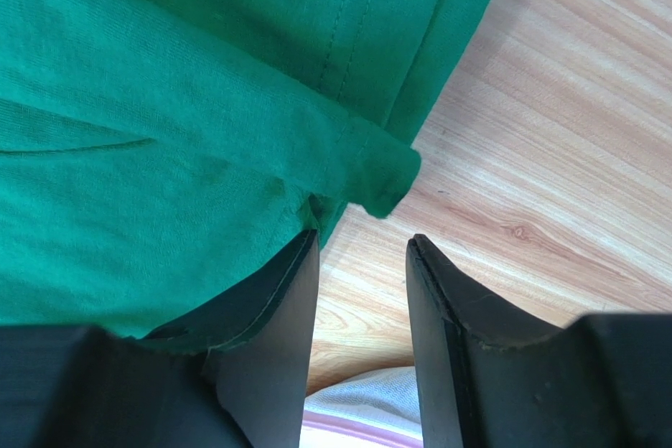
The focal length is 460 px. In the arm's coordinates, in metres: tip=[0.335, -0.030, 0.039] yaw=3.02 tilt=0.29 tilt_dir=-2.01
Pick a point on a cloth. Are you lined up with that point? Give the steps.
Cloth: pixel (178, 80)
Going straight down, the gripper lands at: (356, 206)
Offset right in the image ≈ -0.048 m
Offset up in the image ≈ 0.053 m
Image right, in the arm's axes = (cos(yaw), sin(yaw)) = (cos(3.02), sin(3.02)) = (-0.993, 0.121)
Image up, in the arm's axes = (-sin(yaw), cos(yaw)) = (-0.121, -0.993)
Move = offset right · image right + offset up · image up = -0.048 · (-0.993, 0.121) + 0.053 · (-0.121, -0.993) = (0.041, -0.058) m
New position = tip + move = (0.335, -0.030) + (0.041, -0.058) = (0.376, -0.088) m
Distance to move = √(0.041² + (-0.058)²) = 0.071 m
Lined up (within 0.02 m)? 0.071 ≥ 0.02, so no
